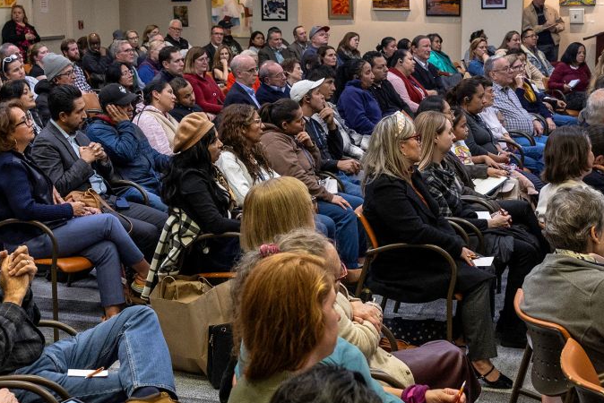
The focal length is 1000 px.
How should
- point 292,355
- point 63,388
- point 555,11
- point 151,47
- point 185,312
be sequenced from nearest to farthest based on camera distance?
point 292,355 → point 63,388 → point 185,312 → point 151,47 → point 555,11

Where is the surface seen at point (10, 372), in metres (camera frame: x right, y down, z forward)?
(-0.96, 0.57, 3.31)

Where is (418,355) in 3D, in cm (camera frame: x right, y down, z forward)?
(41, 55, 359)

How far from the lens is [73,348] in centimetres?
360

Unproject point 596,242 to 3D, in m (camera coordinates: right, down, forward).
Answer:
(1.06, 0.15, 3.65)

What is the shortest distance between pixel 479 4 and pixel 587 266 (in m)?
12.5

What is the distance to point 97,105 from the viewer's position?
31.1 feet

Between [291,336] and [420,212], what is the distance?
102 inches

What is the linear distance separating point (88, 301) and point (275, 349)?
144 inches

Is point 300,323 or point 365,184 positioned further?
point 365,184

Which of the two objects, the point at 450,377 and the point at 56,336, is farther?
the point at 56,336

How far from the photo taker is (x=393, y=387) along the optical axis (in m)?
3.21

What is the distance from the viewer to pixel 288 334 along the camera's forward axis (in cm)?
245

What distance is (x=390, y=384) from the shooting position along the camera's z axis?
322 centimetres

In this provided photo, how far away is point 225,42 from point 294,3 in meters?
1.88

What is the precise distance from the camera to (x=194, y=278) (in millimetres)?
4801

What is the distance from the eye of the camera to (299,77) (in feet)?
31.0

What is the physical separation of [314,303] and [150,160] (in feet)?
14.3

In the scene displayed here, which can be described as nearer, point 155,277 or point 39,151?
point 155,277

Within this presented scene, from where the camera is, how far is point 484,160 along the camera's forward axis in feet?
23.3

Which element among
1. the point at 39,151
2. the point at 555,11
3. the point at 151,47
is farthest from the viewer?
the point at 555,11

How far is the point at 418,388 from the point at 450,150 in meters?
3.10

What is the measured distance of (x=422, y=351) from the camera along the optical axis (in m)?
3.63
